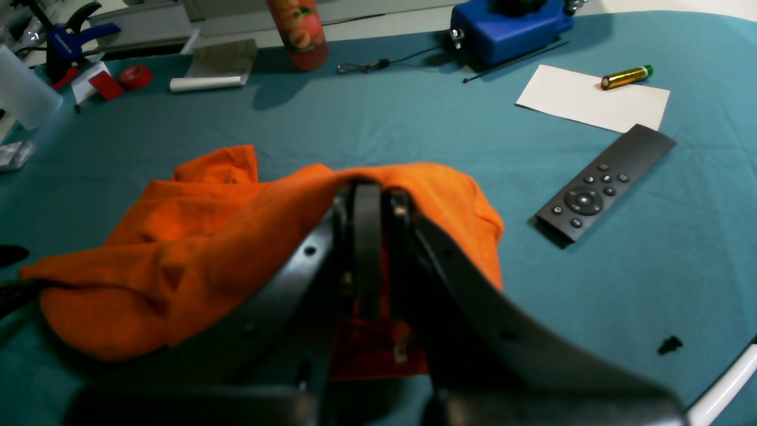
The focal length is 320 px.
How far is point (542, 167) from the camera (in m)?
0.330
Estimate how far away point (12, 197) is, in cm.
41.1
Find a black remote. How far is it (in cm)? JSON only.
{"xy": [604, 192], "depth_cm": 29.6}
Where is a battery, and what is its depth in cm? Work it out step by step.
Position in the image: (627, 76)
Opposite edges: (600, 84), (652, 70)
Apparent size = sqrt((652 - 600)^2 + (84 - 70)^2) = 54 px
Physical size: about 6.0 cm
Depth = focal length * physical size / apparent size = 320 * 6.0 / 54 = 35.6 cm
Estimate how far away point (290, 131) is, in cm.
40.3
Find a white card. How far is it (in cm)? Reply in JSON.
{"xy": [592, 102], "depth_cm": 36.3}
